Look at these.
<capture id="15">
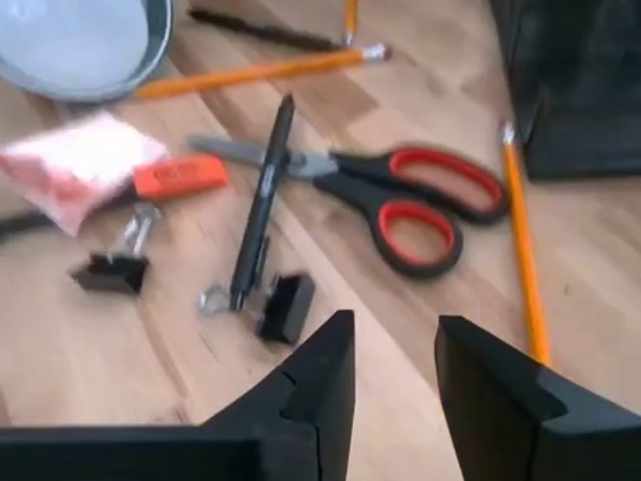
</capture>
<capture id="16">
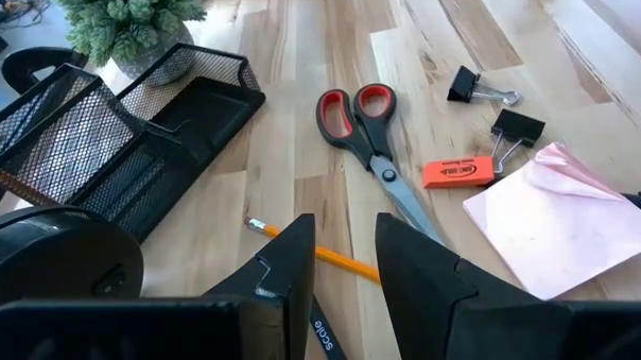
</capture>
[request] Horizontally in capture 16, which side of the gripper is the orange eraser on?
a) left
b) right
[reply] b) right
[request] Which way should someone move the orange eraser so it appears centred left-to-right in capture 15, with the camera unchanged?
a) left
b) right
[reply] b) right
